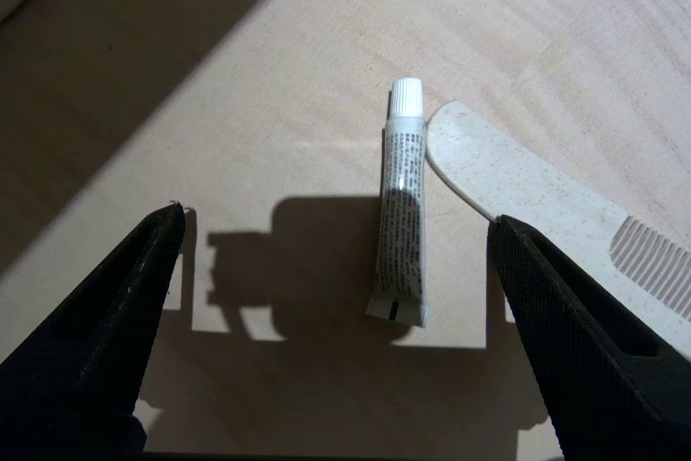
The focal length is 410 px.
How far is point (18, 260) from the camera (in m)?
0.134
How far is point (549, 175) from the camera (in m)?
0.122
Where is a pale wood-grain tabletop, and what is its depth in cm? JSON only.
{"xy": [292, 95], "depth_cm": 12.9}
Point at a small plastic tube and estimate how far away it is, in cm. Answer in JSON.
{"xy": [403, 211], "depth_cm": 11.9}
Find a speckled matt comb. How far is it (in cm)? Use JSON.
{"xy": [541, 198], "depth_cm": 12.2}
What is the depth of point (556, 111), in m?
0.124
